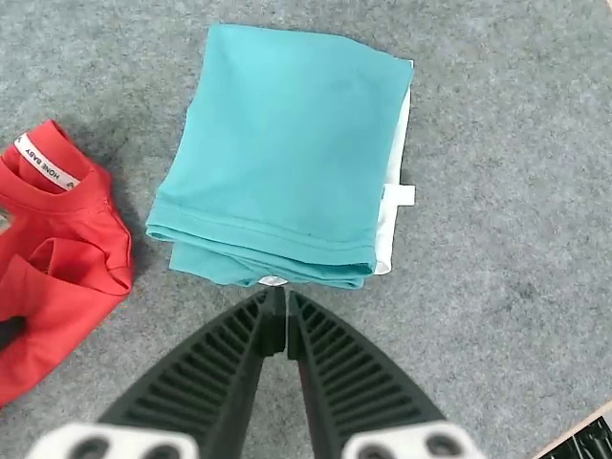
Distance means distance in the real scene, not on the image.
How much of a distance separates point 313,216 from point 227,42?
0.430ft

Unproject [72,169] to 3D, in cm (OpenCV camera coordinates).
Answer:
(-15.8, -3.9, 28.1)

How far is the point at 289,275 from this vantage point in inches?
10.50

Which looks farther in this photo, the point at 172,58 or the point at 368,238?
the point at 172,58

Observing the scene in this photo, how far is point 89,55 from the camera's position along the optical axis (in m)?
0.312

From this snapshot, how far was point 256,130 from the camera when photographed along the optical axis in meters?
0.282

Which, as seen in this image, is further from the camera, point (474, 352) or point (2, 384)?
point (474, 352)

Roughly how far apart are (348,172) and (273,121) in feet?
0.196

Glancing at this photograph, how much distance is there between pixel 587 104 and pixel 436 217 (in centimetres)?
16.0

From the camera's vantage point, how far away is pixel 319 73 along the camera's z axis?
0.938 ft

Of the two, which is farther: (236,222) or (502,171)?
(502,171)

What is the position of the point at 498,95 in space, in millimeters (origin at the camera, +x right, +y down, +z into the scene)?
(145, -107, 343)

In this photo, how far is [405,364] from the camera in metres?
0.310

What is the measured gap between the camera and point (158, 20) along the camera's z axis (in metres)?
0.321

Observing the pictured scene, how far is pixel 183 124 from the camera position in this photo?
314 mm

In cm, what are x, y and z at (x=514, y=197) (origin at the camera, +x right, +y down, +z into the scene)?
(15.4, -2.5, 33.4)

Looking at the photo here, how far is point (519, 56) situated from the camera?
34.8 cm

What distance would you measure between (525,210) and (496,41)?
13.8 centimetres

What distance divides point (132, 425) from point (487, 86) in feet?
1.140

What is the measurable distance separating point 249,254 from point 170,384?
0.170 meters

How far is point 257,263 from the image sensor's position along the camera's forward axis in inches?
10.27
